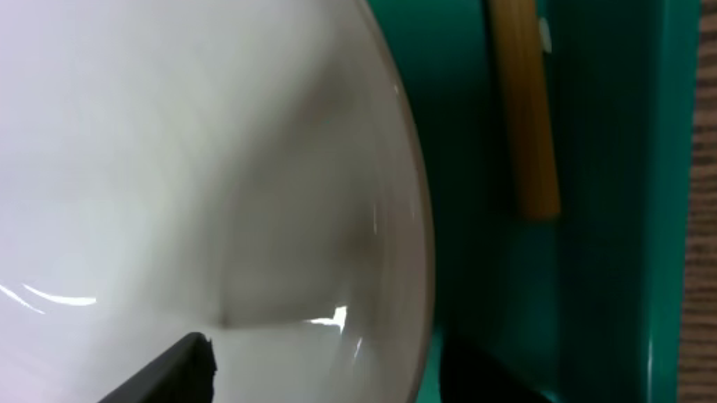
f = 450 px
Please tell me the depth of the point at [475, 261] as seen from the camera. Measure in centimeters.

9.4

Find the distance between the point at [154, 204] and the point at [68, 121]. Measure in centimeters.

2.8

camera to the point at [427, 360] distance pls
Measure in centimeters.

10.3

Say whether the point at [129, 45] is located less than 13 centimetres from the camera that shot this. (Y/N)

Y

